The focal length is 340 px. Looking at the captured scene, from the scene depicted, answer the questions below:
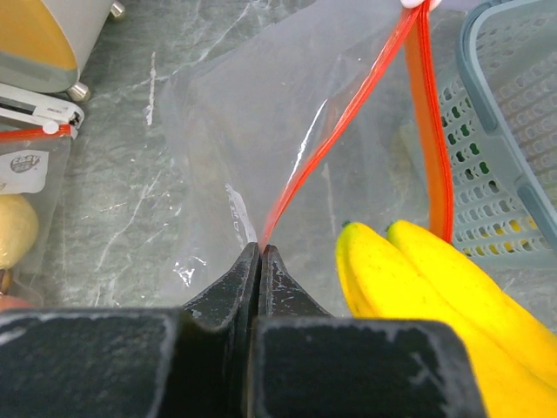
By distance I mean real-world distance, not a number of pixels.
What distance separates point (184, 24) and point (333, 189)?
30.2 centimetres

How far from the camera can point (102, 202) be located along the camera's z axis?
15.33 inches

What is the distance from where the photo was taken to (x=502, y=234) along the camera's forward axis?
1.201ft

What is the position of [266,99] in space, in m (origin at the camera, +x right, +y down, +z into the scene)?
(-0.013, -0.134, 0.410)

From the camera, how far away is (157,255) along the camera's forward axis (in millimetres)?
388

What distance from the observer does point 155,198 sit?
0.401 metres

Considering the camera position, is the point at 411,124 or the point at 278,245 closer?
the point at 278,245

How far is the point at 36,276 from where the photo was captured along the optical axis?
360 millimetres

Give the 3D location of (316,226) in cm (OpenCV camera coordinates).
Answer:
(4.9, 2.0, 43.0)

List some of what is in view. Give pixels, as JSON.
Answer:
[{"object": "banana", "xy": [418, 279]}, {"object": "bag film", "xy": [252, 104]}, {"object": "red zipper", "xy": [343, 124]}]

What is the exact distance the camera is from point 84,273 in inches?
14.53

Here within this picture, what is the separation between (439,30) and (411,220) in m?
0.327

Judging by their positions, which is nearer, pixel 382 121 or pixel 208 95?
pixel 208 95

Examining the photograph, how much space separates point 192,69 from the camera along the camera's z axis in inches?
17.65

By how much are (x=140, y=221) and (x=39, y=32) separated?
20.0 cm

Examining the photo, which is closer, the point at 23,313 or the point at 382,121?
the point at 23,313

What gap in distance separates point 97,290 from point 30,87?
23.3 cm

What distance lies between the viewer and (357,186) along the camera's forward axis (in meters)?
0.453
